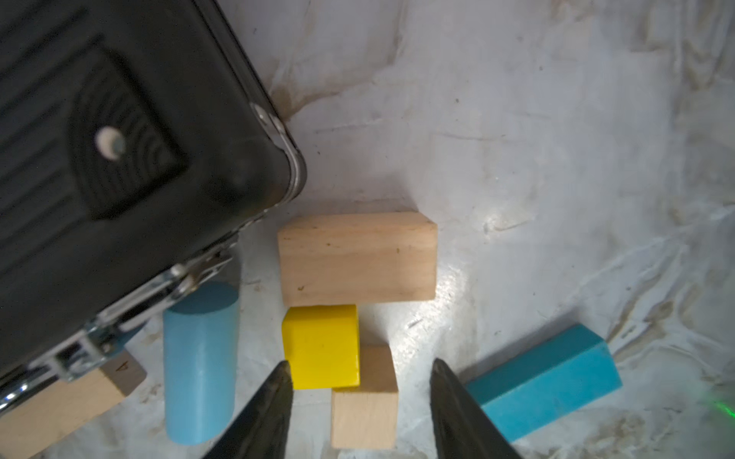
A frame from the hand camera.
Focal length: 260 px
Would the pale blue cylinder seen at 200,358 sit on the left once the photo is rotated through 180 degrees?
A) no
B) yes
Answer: A) no
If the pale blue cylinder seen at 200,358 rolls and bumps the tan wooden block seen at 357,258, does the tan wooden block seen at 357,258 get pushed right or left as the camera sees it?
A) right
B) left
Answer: A) right
